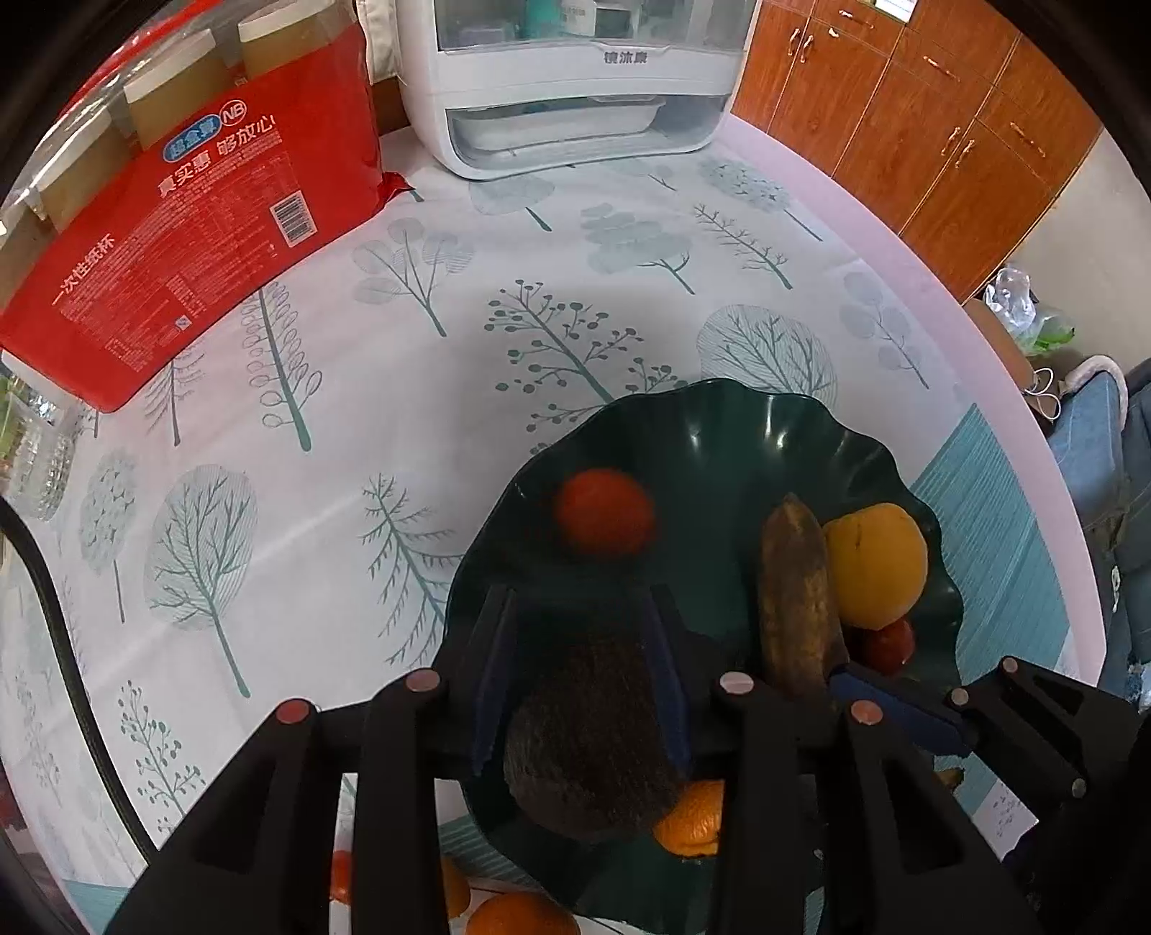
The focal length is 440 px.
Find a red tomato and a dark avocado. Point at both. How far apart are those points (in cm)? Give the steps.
Red tomato: pixel (605, 511), depth ≈ 15.9 cm
Dark avocado: pixel (590, 749), depth ≈ 10.3 cm
Offset across the image ≈ 6.1 cm
Depth offset = 15.9 − 10.3 = 5.6 cm
Straight-line distance = √(offset across the image² + depth offset²) = √(6.1² + 5.6²) = 8.3 cm
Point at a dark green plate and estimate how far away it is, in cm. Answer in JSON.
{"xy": [720, 425], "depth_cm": 18.3}
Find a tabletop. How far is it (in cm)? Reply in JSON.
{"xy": [360, 360], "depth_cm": 20.7}
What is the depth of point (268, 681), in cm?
15.1
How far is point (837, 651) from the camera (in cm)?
13.2
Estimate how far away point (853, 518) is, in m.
0.149
